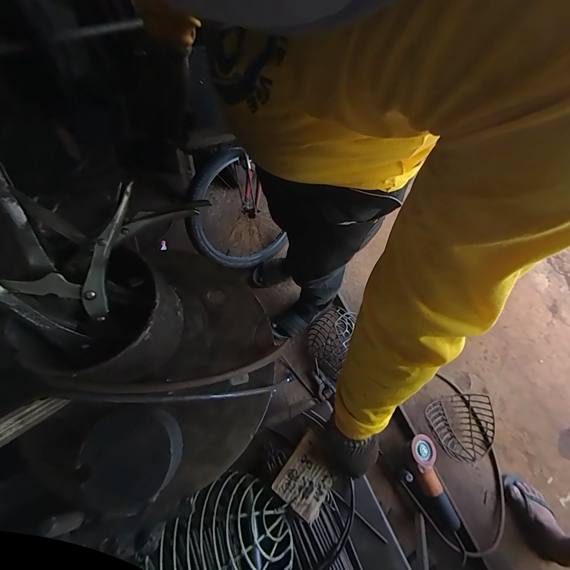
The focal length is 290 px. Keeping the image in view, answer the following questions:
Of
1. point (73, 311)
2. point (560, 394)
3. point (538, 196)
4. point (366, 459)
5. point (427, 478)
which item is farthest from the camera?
point (560, 394)

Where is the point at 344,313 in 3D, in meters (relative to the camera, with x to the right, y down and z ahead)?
(0.223, 0.104, 1.096)

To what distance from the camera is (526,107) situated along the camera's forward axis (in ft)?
0.38

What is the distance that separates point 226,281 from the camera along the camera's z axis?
1.080ft

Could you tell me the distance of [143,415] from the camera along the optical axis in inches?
9.29

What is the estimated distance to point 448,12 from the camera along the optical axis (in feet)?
0.40

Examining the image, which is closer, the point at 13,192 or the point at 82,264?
the point at 13,192

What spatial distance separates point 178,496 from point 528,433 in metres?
1.33

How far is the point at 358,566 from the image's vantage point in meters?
0.48

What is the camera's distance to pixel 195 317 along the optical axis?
1.008 feet

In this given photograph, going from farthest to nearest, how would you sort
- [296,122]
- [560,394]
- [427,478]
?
[560,394] > [427,478] > [296,122]

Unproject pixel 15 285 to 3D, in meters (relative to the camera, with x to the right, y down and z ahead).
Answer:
(-0.199, 0.000, 0.218)

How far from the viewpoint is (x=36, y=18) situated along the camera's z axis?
30.48 inches

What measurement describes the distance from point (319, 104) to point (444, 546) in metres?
1.21

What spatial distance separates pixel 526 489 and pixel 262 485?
39.65 inches

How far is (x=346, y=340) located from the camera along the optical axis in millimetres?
1023

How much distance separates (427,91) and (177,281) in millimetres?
272

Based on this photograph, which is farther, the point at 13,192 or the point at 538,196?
the point at 13,192

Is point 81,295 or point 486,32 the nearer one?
point 486,32

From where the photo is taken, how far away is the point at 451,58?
0.422 feet

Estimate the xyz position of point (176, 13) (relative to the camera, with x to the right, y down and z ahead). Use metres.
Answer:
(-0.369, -0.922, 1.003)

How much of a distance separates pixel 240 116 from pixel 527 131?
268 mm

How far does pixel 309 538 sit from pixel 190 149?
4.326 feet
